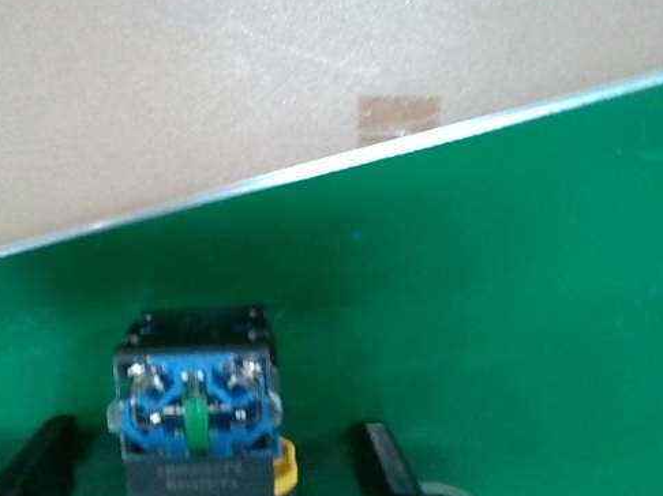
the button located at (194, 429) distance from lens	11 cm
Vertical direction from the gripper axis to the button located at (194, 429) in wrist view	up
